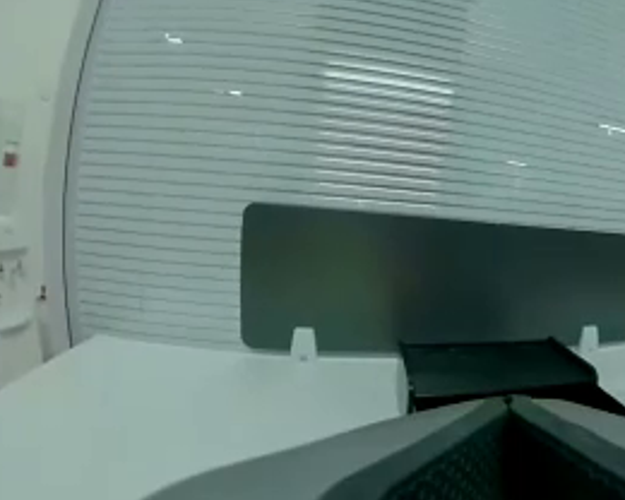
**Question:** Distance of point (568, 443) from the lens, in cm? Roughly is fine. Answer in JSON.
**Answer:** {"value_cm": 7}

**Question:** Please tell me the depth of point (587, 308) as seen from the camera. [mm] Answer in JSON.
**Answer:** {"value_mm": 552}

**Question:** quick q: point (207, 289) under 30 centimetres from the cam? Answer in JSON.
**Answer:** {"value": false}

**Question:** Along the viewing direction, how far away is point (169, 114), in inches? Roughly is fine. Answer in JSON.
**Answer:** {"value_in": 26}

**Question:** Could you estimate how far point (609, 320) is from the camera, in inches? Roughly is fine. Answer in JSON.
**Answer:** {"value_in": 22}

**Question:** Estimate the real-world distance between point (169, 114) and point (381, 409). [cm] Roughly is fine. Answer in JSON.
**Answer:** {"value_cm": 58}

